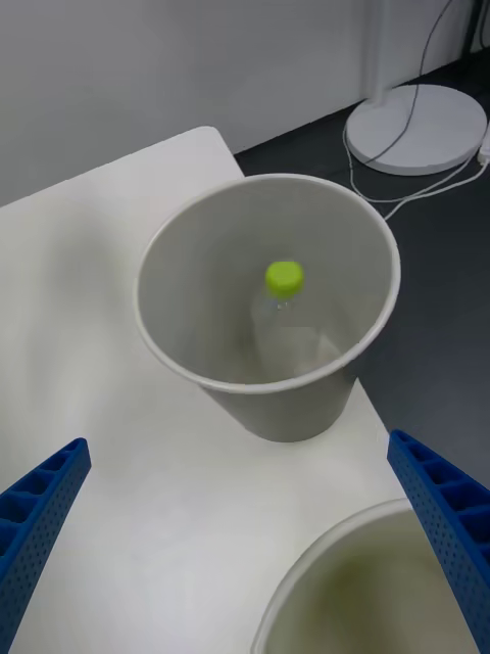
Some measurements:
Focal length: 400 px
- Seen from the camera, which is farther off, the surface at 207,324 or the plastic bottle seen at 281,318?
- the surface at 207,324
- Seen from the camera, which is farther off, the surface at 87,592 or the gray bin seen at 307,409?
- the surface at 87,592
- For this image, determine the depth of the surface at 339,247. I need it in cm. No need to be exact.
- 38 cm
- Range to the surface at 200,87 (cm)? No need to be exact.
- 162 cm
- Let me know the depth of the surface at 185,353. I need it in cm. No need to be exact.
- 38 cm
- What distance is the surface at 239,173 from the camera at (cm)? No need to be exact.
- 72 cm
